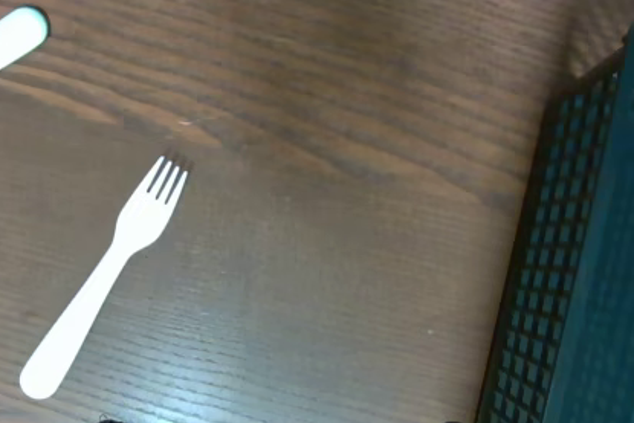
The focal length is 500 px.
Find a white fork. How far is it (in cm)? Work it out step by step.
Pixel: (145, 213)
Edge pixels: (27, 392), (179, 165)
Apparent size = sqrt((179 - 27)^2 + (392 - 165)^2) = 273 px
True size: about 16.3 cm
Distance = focal length * true size / apparent size = 500 * 16.3 / 273 = 29.9 cm
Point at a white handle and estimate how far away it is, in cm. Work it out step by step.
Pixel: (51, 361)
Edge pixels: (29, 396), (119, 251)
Apparent size = sqrt((119 - 29)^2 + (396 - 251)^2) = 171 px
True size: about 10.3 cm
Distance = focal length * true size / apparent size = 500 * 10.3 / 171 = 30.1 cm
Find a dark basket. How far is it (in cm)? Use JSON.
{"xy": [617, 410], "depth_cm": 30.8}
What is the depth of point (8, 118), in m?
0.288
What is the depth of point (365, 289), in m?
0.303
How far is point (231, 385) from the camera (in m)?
0.303
